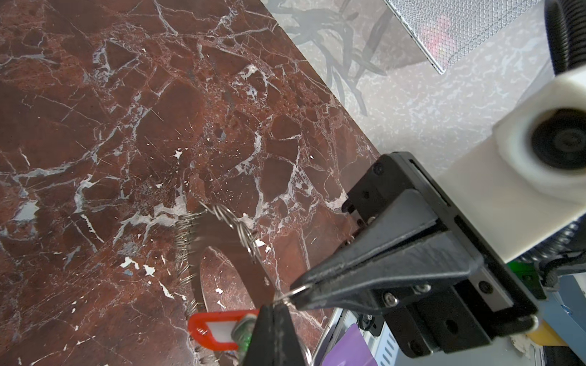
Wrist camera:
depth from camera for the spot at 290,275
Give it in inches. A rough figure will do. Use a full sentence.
Relative to the camera, the spot at 290,275 sits at a depth of 14 in.

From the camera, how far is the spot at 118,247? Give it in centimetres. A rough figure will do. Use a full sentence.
In this image, the depth of the spot at 118,247 is roughly 24 cm.

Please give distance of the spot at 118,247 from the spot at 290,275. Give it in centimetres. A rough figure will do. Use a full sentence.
A straight line from the spot at 118,247 to the spot at 290,275 would be 22 cm long.

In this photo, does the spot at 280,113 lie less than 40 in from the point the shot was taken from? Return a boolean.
True

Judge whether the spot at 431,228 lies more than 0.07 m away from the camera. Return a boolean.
True

